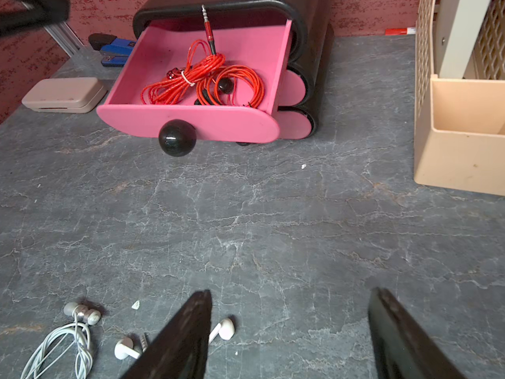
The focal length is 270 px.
Would the black knob near (177, 139) make it through a 60 mm-wide passage? Answer yes or no.
Yes
Give me the depth of the black knob near (177, 139). Answer in a sentence.
The black knob near (177, 139) sits 221 mm from the camera.
